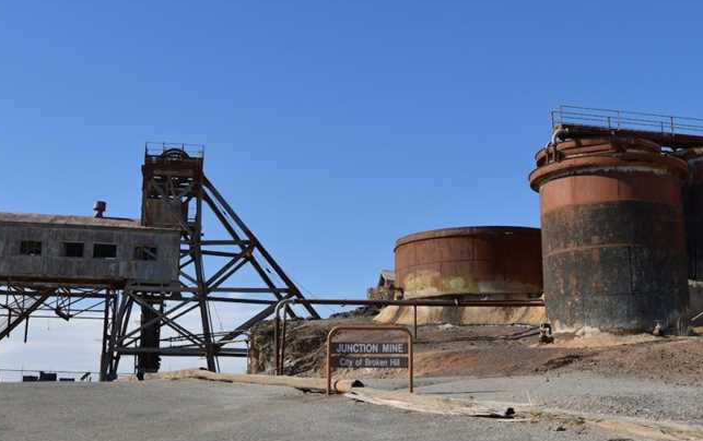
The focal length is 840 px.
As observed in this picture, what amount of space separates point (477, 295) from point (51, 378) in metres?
20.4

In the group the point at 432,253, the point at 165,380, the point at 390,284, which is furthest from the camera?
the point at 390,284

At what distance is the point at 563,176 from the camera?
26.0m

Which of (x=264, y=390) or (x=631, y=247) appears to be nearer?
(x=264, y=390)

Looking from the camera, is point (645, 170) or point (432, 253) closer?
point (645, 170)

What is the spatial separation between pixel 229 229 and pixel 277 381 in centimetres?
2680

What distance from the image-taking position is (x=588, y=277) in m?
24.7

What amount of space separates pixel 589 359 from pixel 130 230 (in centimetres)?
2632

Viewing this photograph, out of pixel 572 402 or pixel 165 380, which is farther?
pixel 165 380

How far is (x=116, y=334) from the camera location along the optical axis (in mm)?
40491

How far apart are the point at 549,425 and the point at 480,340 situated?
17801mm

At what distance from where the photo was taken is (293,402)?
14.3 meters

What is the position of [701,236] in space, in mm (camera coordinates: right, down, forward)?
(12825, 579, 30882)

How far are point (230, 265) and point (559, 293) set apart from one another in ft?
70.2

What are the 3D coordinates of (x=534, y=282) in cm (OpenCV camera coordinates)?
(740, 250, 3425)

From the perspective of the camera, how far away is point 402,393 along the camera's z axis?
13314mm

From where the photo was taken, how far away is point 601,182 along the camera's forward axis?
82.1ft

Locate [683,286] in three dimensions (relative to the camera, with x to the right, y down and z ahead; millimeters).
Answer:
(9837, 1956, 24982)

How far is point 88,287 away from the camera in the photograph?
137 feet

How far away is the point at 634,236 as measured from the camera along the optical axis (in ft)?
80.3

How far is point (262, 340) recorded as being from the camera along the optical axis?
121 ft

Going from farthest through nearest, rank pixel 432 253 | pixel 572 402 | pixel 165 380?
pixel 432 253
pixel 165 380
pixel 572 402

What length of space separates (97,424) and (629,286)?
1680 cm
